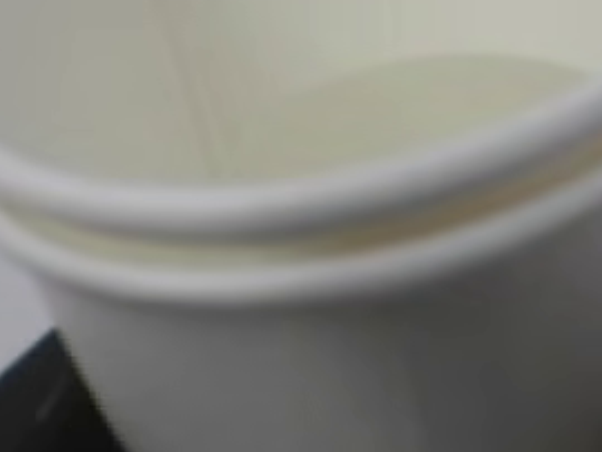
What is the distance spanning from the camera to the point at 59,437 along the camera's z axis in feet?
0.298

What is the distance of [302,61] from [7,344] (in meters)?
0.112

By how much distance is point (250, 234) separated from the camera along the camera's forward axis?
6.7cm

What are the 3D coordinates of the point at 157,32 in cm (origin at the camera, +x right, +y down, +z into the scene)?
(-1.6, -2.1, 11.9)

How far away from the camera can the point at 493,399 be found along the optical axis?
7.9 centimetres

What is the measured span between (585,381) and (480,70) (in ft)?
0.172

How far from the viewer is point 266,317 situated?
70 mm

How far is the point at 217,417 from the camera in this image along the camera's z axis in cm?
8.1

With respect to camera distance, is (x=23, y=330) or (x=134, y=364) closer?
(x=134, y=364)

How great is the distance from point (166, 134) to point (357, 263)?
0.059 m

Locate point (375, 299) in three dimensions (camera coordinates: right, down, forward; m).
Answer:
(0.005, 0.005, 0.069)

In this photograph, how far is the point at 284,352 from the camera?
0.073 meters

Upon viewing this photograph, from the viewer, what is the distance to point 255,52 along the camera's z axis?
12.6cm

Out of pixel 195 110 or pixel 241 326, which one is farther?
pixel 195 110

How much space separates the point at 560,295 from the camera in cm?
7.5

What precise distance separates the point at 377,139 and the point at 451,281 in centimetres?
6.1

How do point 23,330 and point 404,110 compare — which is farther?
point 23,330

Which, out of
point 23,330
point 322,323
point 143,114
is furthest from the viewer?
point 23,330

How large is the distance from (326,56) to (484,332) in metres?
0.061

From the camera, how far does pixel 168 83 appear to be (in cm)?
12.2

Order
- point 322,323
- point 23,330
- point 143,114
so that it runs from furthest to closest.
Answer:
point 23,330 → point 143,114 → point 322,323

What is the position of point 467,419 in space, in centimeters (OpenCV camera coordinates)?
(1.2, 1.4, 8.0)
